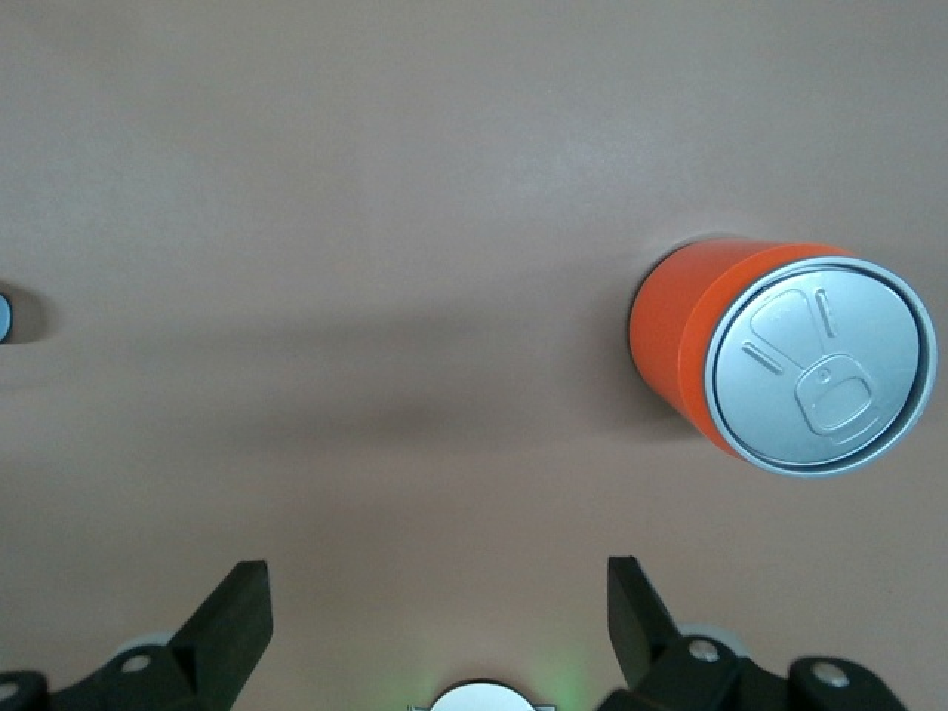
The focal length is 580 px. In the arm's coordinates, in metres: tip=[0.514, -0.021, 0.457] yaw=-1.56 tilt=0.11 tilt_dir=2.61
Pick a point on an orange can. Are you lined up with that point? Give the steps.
Orange can: pixel (769, 357)
Where the gripper would land: (486, 325)
Error right in the image ≈ 0.210 m
Error up in the image ≈ 0.006 m (measured parallel to the ground, though from here the point appears below the landing spot)
Image right, in the arm's axes = (cos(yaw), sin(yaw)) = (cos(-1.56), sin(-1.56)) = (0.011, -1.000)
Image up, in the arm's axes = (-sin(yaw), cos(yaw)) = (1.000, 0.011)
Move = error right * image right + error up * image up = 0.210 * (0.011, -1.000) + 0.006 * (1.000, 0.011) = (0.008, -0.210) m
Goal = tip + move = (0.514, -0.021) + (0.008, -0.210) = (0.522, -0.231) m
Length of the move = sqrt(0.008^2 + (-0.210)^2) = 0.210 m
Lined up (within 0.02 m)? 0.210 >= 0.02, so no
